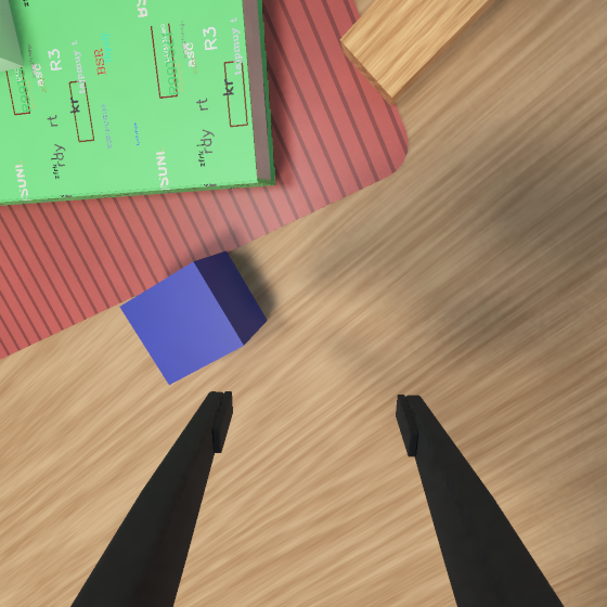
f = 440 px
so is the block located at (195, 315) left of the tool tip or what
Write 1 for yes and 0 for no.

1

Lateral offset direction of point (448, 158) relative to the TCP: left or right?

Pretty sure it's right.

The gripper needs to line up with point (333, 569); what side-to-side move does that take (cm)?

About 1.3 centimeters to the right, I think.

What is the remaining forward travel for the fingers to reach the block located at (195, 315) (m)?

Approximately 0.053 meters.

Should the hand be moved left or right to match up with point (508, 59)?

Right, no doubt.

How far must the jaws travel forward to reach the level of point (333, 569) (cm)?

About 6.7 centimeters, forward only.

